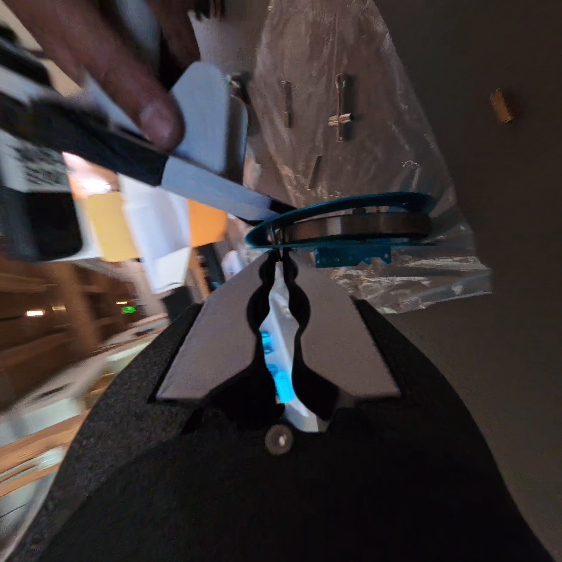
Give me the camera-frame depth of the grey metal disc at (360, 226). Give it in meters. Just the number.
0.113
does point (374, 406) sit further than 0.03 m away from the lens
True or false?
True.
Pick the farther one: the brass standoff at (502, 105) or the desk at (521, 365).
desk
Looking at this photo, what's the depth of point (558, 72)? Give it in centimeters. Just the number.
10.4
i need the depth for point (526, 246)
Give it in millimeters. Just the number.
132
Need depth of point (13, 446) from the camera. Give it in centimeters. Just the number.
208.2
